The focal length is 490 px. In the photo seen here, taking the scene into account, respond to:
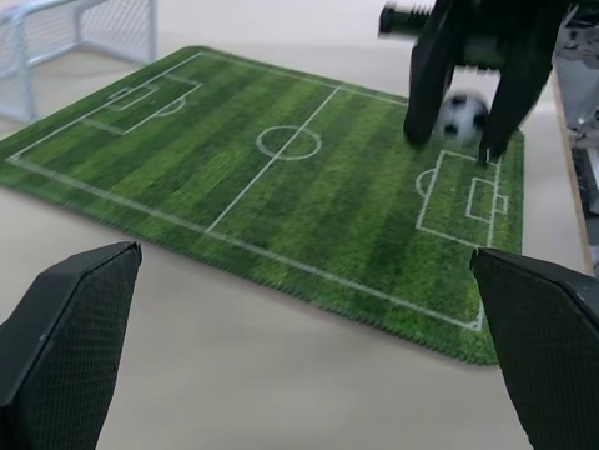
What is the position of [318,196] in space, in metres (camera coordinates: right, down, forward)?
(0.009, -0.013, 0.228)

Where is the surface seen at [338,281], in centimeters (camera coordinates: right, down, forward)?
(1.4, 2.1, 18.4)

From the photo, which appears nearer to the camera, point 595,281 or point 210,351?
point 595,281

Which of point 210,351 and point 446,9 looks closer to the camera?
point 210,351

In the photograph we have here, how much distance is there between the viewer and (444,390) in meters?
0.152

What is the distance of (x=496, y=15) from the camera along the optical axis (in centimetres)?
21.5

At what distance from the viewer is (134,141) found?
0.249 metres

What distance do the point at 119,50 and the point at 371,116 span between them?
0.613ft

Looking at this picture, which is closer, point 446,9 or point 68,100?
point 446,9

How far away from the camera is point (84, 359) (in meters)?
0.071

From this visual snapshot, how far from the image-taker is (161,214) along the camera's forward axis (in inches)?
8.08

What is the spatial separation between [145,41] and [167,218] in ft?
0.733

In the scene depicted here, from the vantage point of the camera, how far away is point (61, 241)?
0.188 metres

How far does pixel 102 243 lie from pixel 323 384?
0.102 meters

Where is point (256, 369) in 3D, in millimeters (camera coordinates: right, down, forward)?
(-13, 45, 152)

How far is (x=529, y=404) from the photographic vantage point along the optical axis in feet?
0.273

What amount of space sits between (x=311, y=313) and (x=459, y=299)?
0.055m

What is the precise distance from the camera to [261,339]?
162mm

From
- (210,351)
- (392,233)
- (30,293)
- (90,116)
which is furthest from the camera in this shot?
(90,116)

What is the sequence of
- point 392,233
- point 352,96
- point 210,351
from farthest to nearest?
point 352,96
point 392,233
point 210,351

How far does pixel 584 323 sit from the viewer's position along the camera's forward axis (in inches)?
2.76

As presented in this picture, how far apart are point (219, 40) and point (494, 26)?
0.232m

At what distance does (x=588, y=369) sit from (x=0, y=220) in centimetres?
20.5
